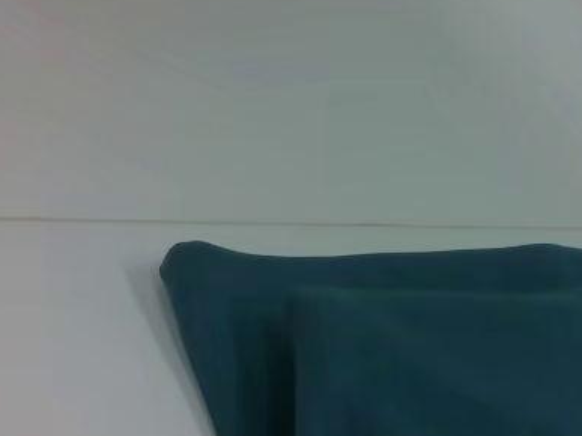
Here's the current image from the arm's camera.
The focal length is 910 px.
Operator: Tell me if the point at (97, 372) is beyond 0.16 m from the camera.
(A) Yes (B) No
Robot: (A) Yes
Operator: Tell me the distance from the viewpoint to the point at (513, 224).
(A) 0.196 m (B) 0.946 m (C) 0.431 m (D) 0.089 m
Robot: (C) 0.431 m
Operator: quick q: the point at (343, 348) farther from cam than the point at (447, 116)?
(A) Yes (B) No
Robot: (B) No
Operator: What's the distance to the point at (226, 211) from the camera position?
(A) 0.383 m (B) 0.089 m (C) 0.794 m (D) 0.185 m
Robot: (A) 0.383 m
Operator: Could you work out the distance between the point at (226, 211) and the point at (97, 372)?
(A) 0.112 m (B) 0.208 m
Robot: (A) 0.112 m
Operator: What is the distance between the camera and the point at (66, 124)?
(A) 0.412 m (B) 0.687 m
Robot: (A) 0.412 m
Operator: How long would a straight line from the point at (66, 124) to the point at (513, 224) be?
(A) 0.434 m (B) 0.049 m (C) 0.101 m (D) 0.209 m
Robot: (D) 0.209 m
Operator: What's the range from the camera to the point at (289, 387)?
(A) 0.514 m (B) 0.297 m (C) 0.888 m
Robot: (B) 0.297 m
